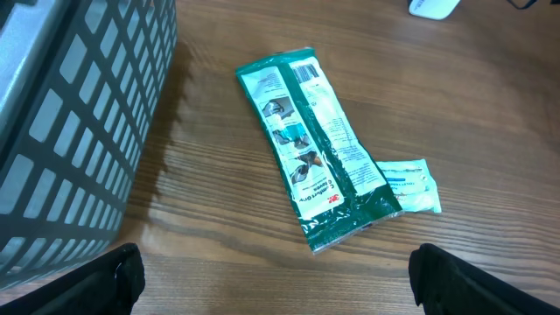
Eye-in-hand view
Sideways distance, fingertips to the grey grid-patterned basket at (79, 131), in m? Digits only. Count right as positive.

-0.14

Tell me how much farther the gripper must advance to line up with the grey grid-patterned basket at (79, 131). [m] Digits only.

0.11

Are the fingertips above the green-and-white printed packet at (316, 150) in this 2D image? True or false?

false

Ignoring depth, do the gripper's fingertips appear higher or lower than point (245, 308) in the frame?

higher

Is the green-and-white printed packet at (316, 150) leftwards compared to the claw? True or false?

false

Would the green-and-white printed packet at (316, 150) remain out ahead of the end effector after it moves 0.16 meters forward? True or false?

true

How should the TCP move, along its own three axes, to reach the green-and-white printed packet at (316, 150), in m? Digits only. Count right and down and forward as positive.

0.05, 0.09, 0.29

